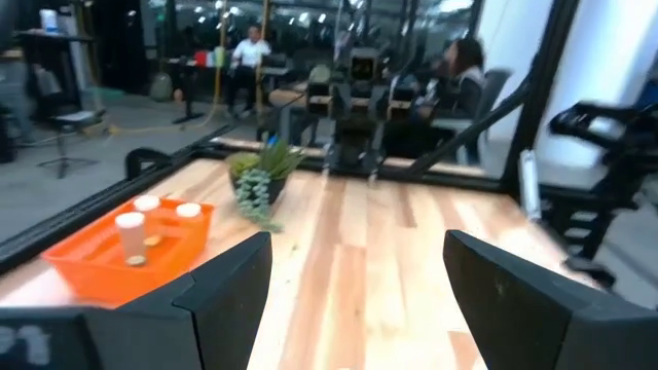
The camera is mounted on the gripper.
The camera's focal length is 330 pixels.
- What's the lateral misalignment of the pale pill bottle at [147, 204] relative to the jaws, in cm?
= left 24.3
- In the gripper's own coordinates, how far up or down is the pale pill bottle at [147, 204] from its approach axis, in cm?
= down 10.6
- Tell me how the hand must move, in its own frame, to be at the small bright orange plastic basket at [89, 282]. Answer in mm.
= left 251, down 144 and forward 178
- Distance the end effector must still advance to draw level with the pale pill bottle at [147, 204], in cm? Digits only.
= 28.9
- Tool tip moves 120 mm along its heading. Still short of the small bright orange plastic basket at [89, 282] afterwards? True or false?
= True.
